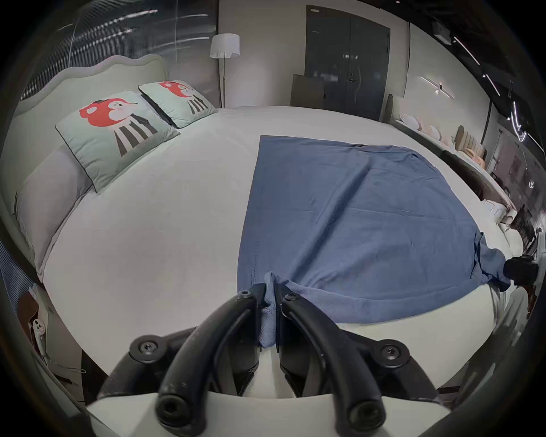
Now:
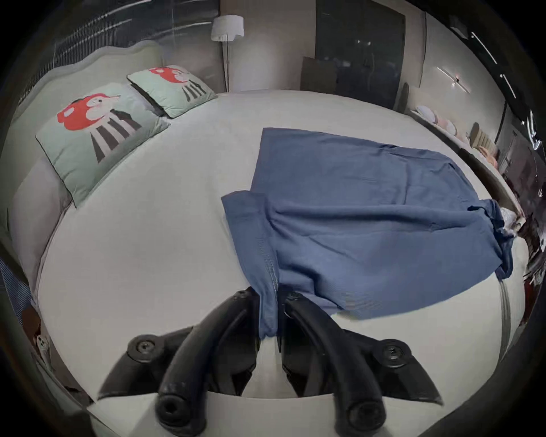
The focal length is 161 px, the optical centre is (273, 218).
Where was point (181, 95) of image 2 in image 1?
[187, 108]
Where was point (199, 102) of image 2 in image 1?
[202, 116]
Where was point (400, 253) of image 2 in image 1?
[358, 202]
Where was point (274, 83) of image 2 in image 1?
[266, 100]
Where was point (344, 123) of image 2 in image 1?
[324, 132]
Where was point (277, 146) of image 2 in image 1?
[273, 149]
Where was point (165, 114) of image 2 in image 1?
[173, 124]
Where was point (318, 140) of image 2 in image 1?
[301, 143]
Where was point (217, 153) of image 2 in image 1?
[227, 152]
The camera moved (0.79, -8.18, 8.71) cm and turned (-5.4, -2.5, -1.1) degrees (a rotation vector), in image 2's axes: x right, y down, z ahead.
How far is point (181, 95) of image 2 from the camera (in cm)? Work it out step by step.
Same point in image 1: (187, 108)
Lens distortion: too large to triangulate
Depth by eye ≈ 53.6 cm
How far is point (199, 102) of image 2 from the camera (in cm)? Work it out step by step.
Same point in image 1: (202, 116)
Lens distortion: too large to triangulate
Depth by eye ≈ 64.0 cm
